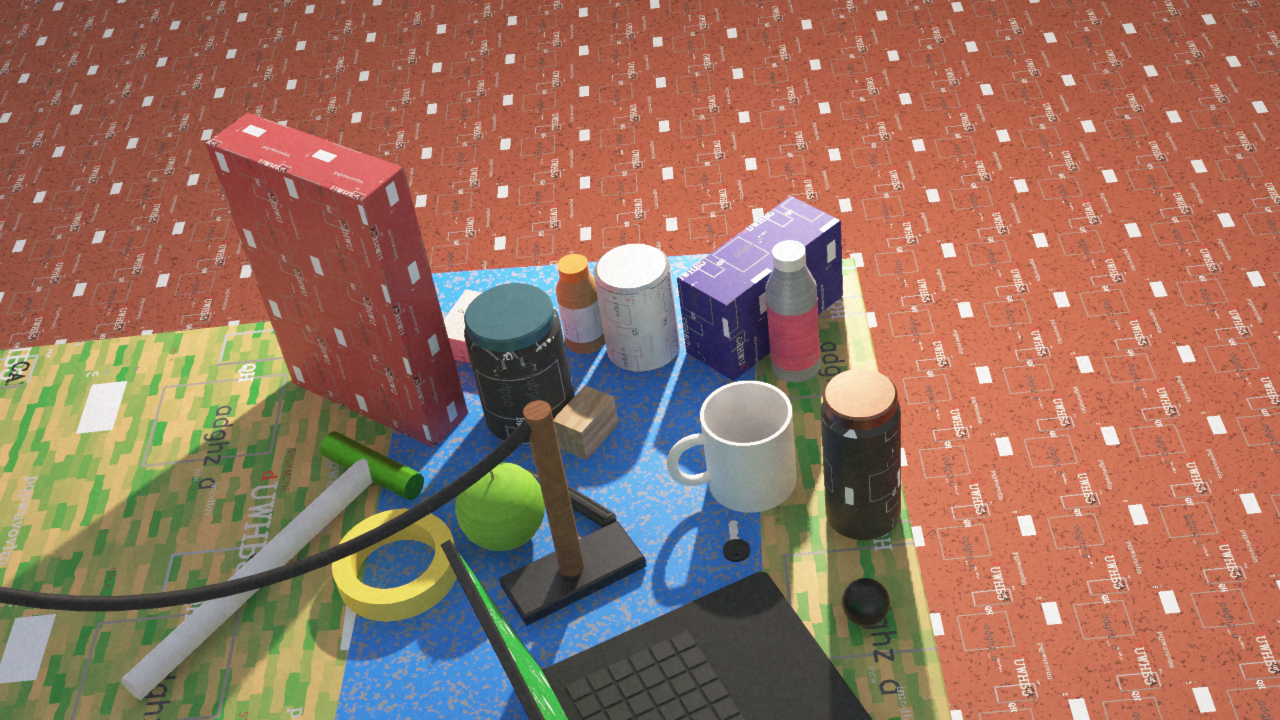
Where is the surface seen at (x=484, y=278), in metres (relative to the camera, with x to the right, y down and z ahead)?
(-0.168, -0.088, 1.689)

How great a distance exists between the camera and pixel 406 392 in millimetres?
1467

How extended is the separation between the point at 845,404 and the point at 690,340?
0.301 metres

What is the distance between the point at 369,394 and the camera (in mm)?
1514

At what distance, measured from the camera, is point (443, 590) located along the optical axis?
1.365 meters

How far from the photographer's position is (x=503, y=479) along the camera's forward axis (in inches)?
53.74

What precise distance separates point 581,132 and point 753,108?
0.347 m

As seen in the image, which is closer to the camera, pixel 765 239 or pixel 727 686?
pixel 727 686

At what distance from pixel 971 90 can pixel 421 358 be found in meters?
1.928

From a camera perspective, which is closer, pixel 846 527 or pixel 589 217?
pixel 846 527

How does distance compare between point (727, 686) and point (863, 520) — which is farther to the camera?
point (863, 520)

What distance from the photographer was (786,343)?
1.484 meters

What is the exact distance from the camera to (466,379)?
5.161 ft

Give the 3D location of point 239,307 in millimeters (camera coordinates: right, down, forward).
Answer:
(-729, -96, 2848)

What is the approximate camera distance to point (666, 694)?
1.252 meters

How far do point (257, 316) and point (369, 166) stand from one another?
1.554 meters

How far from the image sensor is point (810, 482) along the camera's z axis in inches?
55.89
